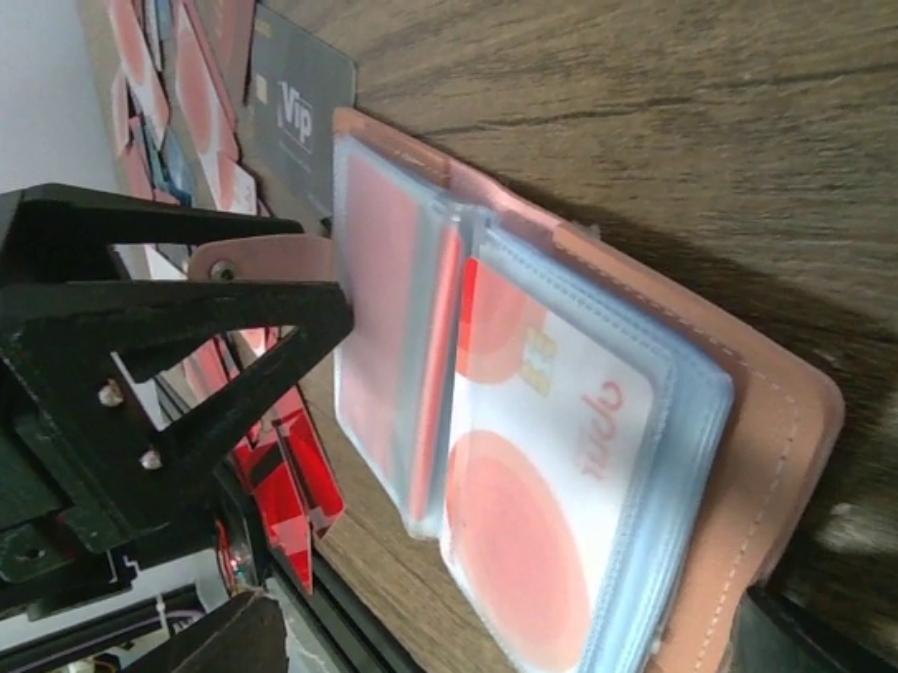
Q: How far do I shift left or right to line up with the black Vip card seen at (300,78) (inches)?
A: left by 2.6 in
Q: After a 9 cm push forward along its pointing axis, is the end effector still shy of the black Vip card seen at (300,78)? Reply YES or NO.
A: YES
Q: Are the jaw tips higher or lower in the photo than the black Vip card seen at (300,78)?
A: lower
